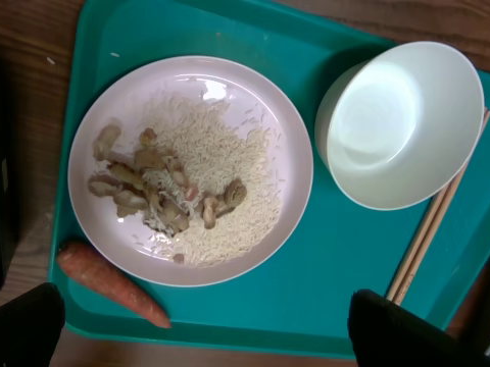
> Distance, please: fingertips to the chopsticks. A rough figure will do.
roughly 317 mm
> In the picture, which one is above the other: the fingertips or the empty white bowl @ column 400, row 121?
the empty white bowl @ column 400, row 121
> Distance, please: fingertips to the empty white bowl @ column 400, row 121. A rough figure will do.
roughly 258 mm
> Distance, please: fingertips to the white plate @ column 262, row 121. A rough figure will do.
roughly 183 mm
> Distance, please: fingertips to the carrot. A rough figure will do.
roughly 207 mm
